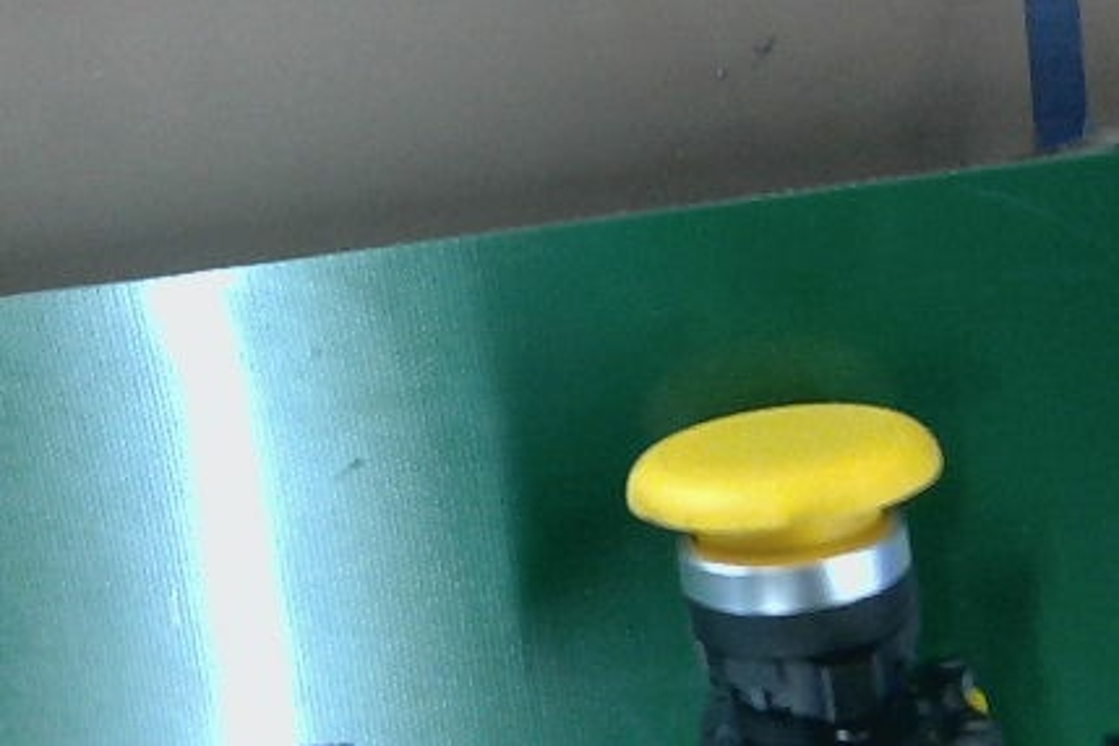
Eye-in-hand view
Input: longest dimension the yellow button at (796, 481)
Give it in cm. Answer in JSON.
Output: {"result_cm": 4.2}
